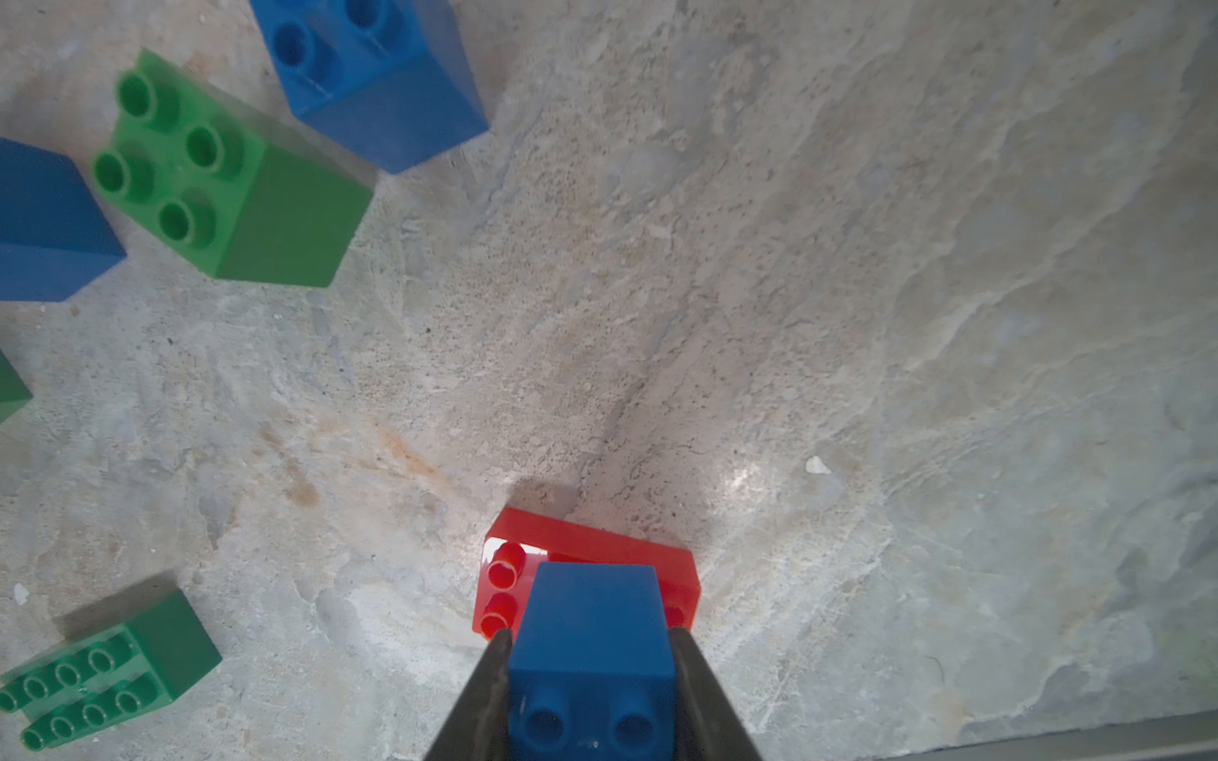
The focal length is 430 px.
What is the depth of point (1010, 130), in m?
0.11
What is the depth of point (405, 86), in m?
0.09
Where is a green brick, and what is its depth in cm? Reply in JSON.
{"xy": [222, 183], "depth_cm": 9.2}
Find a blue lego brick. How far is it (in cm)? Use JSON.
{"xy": [590, 667], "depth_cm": 7.1}
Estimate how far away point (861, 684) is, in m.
0.14
